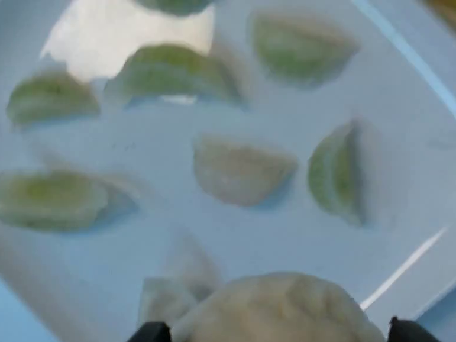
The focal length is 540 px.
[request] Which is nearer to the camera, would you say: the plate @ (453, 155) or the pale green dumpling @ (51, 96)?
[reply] the plate
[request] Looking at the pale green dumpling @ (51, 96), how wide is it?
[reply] around 2.3 centimetres
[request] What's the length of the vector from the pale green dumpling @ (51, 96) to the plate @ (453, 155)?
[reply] around 18.8 centimetres
